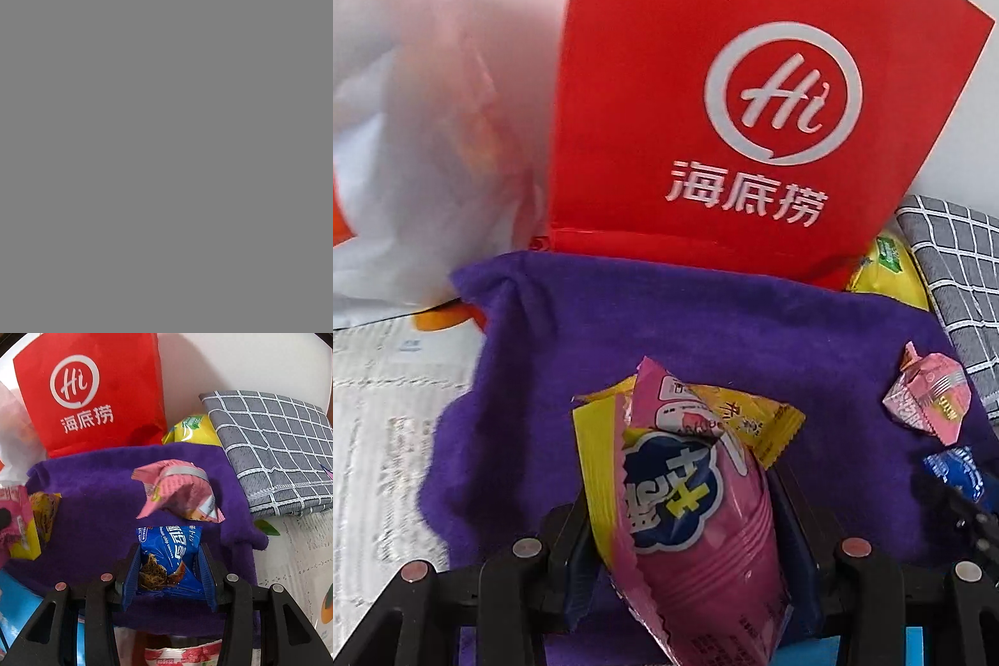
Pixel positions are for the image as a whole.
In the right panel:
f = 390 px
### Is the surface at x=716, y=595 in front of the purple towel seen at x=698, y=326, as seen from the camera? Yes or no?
Yes.

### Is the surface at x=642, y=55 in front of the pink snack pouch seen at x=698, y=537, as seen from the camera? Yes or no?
No.

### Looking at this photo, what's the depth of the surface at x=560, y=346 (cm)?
22.1 cm.

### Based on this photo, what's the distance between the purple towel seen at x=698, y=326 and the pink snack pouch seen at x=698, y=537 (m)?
0.180 m.

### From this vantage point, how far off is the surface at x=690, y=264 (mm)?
249 mm.

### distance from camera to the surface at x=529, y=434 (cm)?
18.1 cm.

